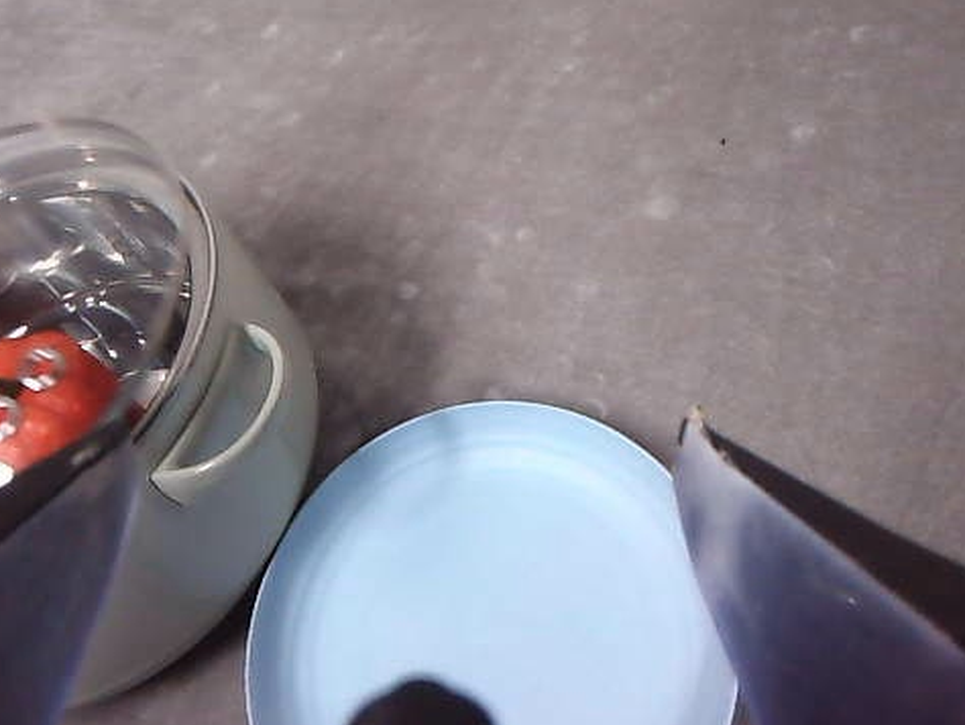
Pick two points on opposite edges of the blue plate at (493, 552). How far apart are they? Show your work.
Actual span ~ 12.9 cm
Opposite edges: (490, 404), (490, 715)
Span in the image = 715 - 404 = 311 px
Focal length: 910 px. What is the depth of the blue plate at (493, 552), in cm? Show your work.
Depth = focal length * actual span / span in the image = 910 * 12.9 / 311 = 37.7 cm
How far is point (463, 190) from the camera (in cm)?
55.0
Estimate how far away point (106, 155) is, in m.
0.449
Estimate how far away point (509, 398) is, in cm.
45.4
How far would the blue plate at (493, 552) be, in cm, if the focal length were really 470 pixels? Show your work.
Depth = focal length * actual span / span in the image = 470 * 12.9 / 311 = 19.5 cm
